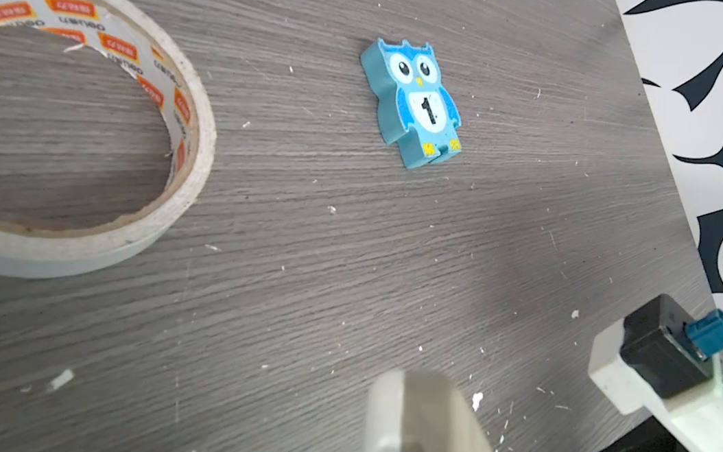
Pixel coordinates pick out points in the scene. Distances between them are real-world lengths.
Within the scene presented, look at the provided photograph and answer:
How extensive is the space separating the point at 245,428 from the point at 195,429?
0.058ft

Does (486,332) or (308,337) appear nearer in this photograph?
(308,337)

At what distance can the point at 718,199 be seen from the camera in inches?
23.63

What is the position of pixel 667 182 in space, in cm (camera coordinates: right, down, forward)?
(41.6, -5.6, 56.8)

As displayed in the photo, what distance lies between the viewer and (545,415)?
0.290m

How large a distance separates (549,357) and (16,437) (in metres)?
0.282

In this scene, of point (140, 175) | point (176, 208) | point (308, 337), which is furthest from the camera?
point (308, 337)

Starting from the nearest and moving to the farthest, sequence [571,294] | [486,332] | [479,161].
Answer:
[486,332], [479,161], [571,294]

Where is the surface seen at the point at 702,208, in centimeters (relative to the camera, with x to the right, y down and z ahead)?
(50.9, -2.5, 61.7)

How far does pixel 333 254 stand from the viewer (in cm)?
22.9

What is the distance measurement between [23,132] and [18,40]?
32mm

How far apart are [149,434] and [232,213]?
0.082m

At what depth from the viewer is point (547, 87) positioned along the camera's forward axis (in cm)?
42.0

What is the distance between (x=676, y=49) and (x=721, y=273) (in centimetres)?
32.2

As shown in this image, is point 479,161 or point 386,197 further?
point 479,161

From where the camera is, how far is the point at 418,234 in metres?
0.265

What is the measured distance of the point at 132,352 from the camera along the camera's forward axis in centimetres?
17.1

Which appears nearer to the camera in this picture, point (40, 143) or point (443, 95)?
point (40, 143)

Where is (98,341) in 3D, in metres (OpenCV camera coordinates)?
(-0.084, 0.036, 0.167)

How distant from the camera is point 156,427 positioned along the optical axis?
0.169 meters

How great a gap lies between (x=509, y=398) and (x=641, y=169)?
38.8 centimetres

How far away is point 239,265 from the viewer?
0.659ft

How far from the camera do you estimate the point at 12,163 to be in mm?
167
